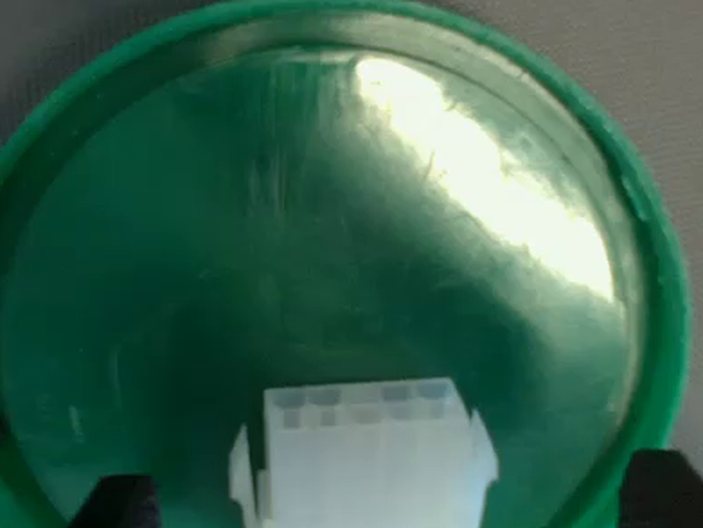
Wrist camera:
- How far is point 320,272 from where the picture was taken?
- About 5.0 inches
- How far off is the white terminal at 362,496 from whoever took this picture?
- About 4.8 inches
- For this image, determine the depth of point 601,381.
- About 5.4 inches
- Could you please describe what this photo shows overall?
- A shallow, round green object with a raised rim, like a lid or dish, rests on a grey surface. A white plastic piece that looks like a connector housing sits near the bottom of the view, with dark gripper tips at the lower corners. Bright light reflects off the green surface at the upper right.
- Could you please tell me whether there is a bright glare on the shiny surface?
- Yes, there is.
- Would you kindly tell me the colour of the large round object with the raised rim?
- The large round object is green.
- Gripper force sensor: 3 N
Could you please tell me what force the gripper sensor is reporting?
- The gripper force sensor is reporting 3 N.
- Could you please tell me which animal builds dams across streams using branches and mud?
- Beavers build dams across streams using branches and mud.
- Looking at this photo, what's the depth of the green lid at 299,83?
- About 4.7 inches
